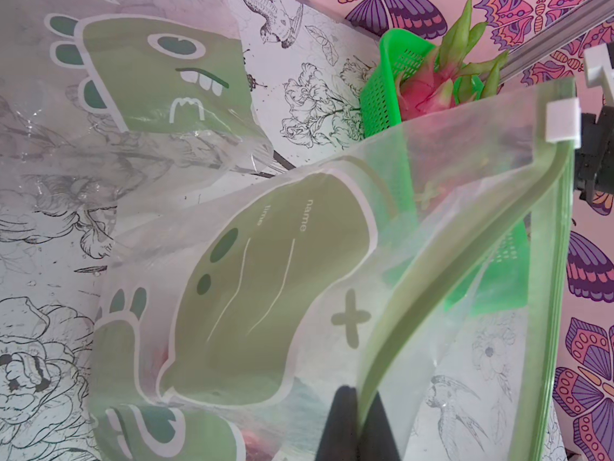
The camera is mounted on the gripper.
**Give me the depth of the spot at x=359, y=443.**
7.6 centimeters

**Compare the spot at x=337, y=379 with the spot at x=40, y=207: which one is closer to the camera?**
the spot at x=337, y=379

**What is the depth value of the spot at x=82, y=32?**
28.2 centimeters

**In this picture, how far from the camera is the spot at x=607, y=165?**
29.3 centimeters

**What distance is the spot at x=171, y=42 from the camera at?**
31.6 centimeters

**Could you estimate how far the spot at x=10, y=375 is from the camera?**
28.6 centimeters

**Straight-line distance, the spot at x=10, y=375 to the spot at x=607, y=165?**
49.5 centimeters

